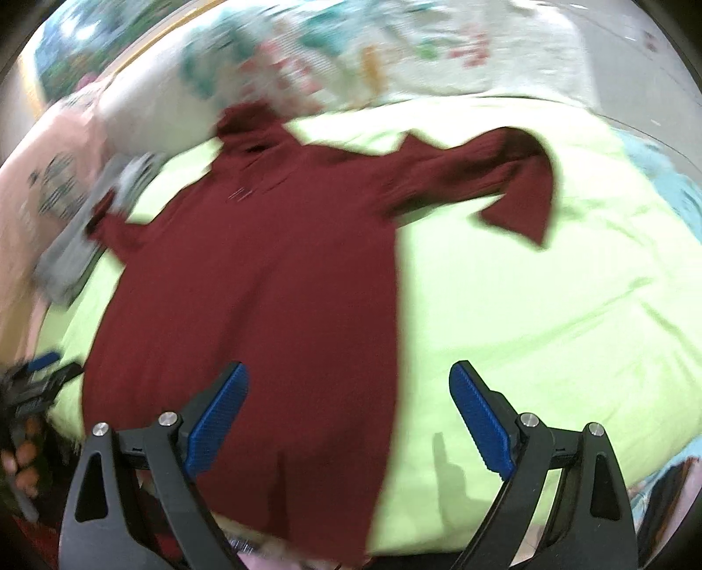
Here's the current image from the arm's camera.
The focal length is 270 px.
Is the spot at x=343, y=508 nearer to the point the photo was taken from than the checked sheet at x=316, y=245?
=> not in the image
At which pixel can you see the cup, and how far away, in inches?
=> not visible
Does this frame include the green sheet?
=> yes
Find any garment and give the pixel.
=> x=263, y=298
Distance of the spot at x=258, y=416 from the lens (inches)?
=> 7.5
